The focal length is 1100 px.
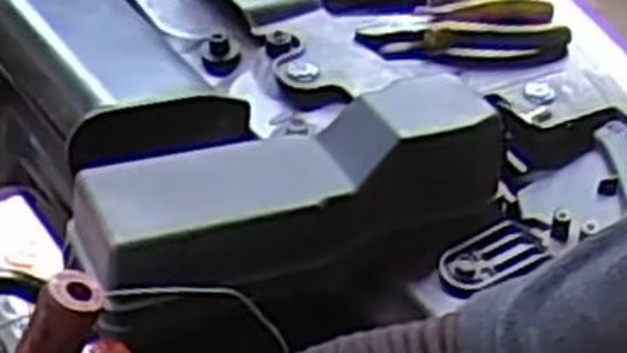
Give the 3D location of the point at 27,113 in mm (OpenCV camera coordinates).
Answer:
(-168, -37, 663)

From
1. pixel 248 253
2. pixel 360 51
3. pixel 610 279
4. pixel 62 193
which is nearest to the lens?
pixel 610 279

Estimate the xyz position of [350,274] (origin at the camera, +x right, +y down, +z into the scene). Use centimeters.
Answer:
(1.9, 5.0, 56.0)

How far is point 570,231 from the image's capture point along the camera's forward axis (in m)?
0.591

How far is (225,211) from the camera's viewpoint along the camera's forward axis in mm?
523

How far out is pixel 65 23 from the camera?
2.146ft

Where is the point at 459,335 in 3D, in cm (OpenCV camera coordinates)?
(4.6, 5.0, 34.2)

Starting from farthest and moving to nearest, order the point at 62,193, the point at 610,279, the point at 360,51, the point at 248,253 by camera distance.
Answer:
the point at 360,51 > the point at 62,193 > the point at 248,253 > the point at 610,279

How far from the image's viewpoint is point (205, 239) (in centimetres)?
51.6

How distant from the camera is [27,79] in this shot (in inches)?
25.61

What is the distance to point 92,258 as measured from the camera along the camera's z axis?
525mm

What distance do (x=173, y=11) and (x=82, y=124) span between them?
0.658ft

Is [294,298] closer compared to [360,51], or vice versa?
[294,298]

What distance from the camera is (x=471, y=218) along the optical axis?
1.908 ft

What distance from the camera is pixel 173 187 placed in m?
0.545

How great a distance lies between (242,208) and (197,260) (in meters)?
0.032

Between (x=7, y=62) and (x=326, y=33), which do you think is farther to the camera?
(x=326, y=33)

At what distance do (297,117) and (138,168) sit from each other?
14.7cm

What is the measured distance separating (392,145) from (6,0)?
0.276 metres

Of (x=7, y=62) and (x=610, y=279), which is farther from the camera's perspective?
(x=7, y=62)

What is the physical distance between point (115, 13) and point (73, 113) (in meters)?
0.108

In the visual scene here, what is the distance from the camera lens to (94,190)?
54.3 centimetres

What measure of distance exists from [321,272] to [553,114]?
209mm
